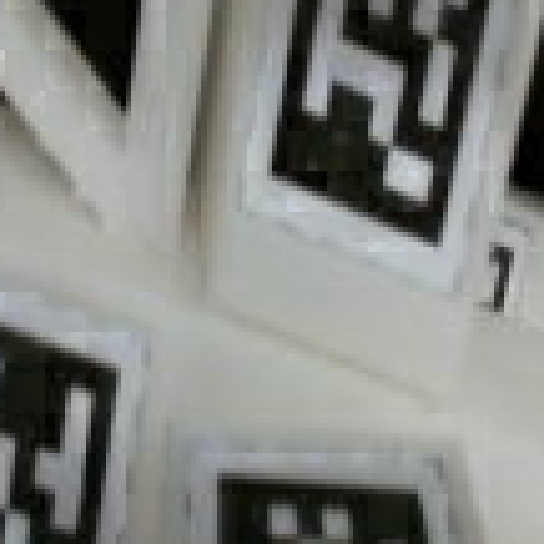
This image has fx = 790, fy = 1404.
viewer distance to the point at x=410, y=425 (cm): 9.5
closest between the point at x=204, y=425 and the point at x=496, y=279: point at x=204, y=425
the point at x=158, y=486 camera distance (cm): 9.3
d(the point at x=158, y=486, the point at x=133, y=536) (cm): 0.5
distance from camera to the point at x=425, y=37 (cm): 8.7
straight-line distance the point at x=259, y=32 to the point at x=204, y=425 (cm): 2.6
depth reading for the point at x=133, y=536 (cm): 9.4
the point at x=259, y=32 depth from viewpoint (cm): 8.5
